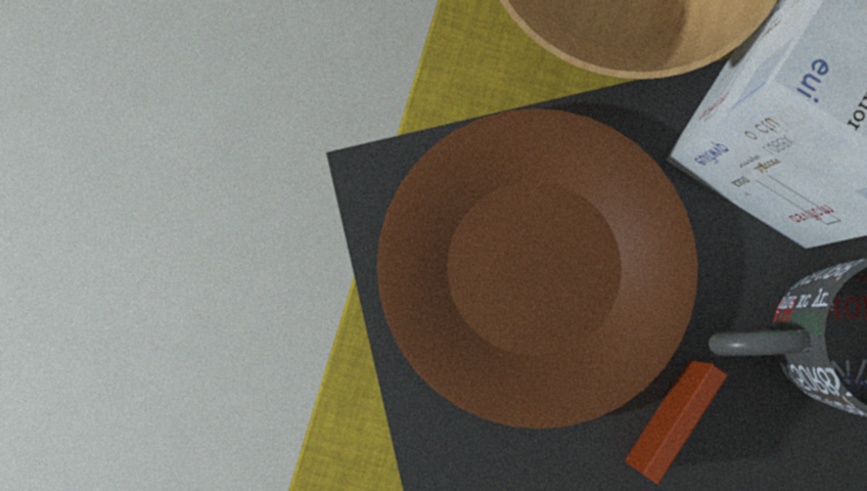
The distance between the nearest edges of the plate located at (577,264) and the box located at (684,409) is 0.5 in.
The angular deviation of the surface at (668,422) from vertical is 0 deg.
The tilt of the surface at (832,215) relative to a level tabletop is 90 deg.
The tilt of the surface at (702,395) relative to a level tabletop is 1 deg.
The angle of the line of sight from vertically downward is 5 deg.
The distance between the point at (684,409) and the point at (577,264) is 3.4 in.
